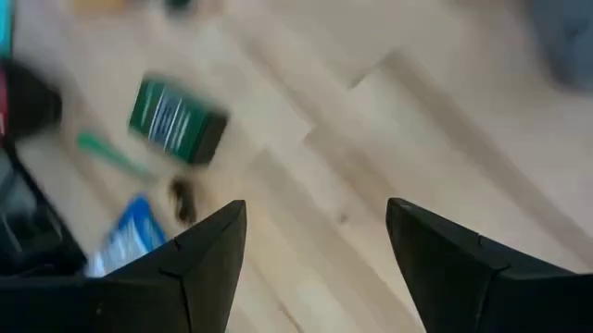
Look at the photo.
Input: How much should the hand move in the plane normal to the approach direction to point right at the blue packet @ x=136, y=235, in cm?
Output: Left by 17.2 cm / down by 12.1 cm
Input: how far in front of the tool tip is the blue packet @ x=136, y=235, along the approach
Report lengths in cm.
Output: 16.6 cm
